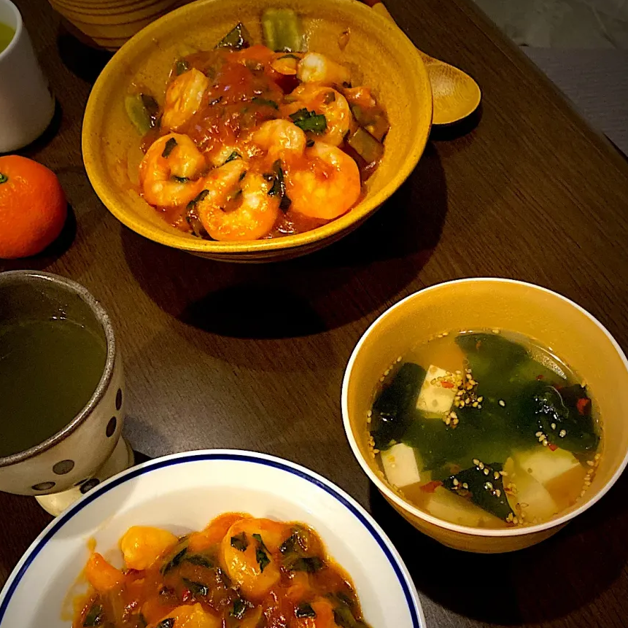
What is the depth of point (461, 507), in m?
0.39
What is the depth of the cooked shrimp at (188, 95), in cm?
50.1
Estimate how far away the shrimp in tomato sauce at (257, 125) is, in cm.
48.1
